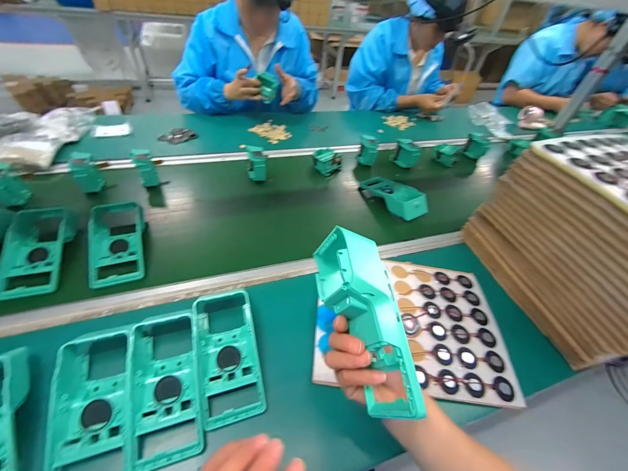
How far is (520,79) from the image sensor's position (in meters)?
1.339

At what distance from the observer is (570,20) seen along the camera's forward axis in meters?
1.288

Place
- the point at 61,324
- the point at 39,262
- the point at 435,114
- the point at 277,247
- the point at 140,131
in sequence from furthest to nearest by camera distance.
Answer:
the point at 435,114 → the point at 140,131 → the point at 277,247 → the point at 39,262 → the point at 61,324

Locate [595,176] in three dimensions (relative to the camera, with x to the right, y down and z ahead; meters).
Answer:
(0.418, -0.087, 0.403)

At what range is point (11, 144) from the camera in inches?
26.51

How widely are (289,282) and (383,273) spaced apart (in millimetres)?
276

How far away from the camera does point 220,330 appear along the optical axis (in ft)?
1.442

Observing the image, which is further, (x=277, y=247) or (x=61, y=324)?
(x=277, y=247)

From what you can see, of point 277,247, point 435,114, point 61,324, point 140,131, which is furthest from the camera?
point 435,114

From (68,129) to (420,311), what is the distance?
39.93 inches

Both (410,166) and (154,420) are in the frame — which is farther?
(410,166)

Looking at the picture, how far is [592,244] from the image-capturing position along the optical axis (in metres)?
0.415

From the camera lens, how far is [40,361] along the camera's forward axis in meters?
0.387

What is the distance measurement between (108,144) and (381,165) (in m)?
0.838

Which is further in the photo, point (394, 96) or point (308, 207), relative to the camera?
point (394, 96)

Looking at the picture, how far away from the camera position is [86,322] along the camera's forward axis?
43.4 centimetres

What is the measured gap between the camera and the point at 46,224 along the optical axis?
0.569 m

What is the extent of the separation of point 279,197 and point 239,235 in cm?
15.2

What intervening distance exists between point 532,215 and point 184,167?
80.1 centimetres

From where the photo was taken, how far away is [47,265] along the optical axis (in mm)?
484

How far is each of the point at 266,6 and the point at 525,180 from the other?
0.817m

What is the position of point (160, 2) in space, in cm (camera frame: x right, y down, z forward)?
(-116.4, -177.1, 205.9)

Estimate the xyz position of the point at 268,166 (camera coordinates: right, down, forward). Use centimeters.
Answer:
(-12.9, -19.8, 77.4)
